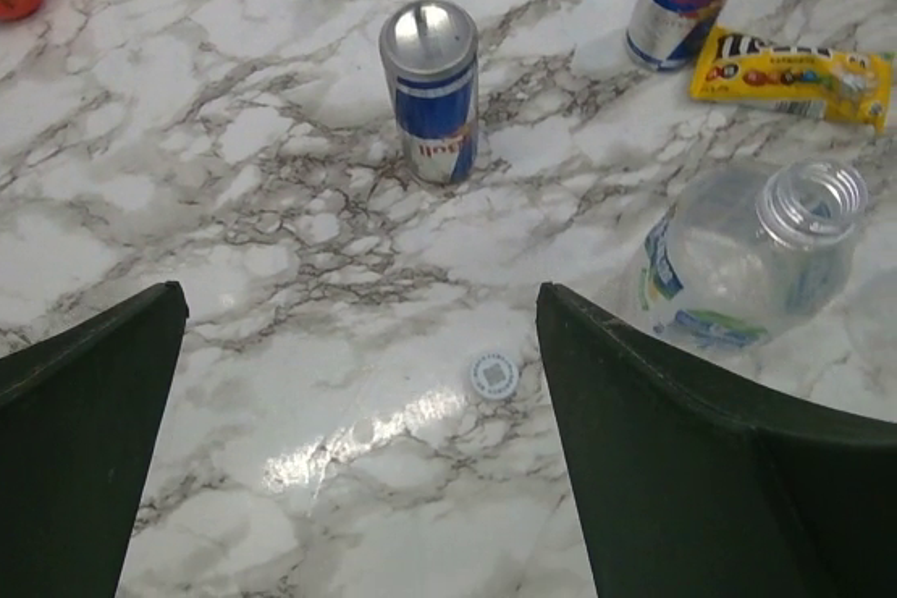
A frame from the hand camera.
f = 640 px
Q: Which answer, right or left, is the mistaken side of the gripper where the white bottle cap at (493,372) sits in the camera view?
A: Left.
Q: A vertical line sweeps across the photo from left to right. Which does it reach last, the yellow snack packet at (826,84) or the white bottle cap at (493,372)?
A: The yellow snack packet.
